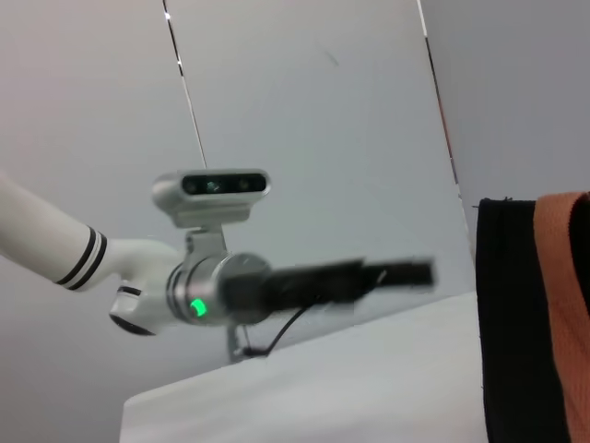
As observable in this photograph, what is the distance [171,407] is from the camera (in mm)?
726

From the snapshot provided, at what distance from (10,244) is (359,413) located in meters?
0.367

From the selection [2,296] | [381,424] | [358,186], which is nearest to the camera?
[381,424]

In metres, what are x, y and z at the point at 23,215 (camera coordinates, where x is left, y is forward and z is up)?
(0.220, 0.447, 0.006)

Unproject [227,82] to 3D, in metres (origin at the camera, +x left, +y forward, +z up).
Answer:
(0.113, 0.854, 0.214)

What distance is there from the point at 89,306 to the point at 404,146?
545 millimetres

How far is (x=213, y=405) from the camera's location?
0.699 meters

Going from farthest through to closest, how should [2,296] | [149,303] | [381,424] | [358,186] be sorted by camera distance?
1. [358,186]
2. [2,296]
3. [381,424]
4. [149,303]

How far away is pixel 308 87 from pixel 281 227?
225 mm

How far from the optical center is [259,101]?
0.865m

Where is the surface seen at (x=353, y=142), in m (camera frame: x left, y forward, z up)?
(-0.084, 0.900, 0.129)

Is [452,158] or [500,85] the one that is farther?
[452,158]

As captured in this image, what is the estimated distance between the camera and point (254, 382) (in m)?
0.745

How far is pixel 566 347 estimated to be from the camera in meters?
0.243

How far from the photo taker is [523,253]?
0.280 meters

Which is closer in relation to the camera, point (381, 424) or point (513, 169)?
point (381, 424)

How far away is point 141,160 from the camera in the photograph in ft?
2.716

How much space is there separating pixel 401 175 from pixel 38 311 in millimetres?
587

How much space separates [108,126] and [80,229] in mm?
380

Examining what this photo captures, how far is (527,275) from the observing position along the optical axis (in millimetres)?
280

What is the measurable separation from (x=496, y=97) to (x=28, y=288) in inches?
28.22

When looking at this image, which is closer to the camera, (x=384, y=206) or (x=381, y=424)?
(x=381, y=424)

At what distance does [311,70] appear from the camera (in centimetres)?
88.2
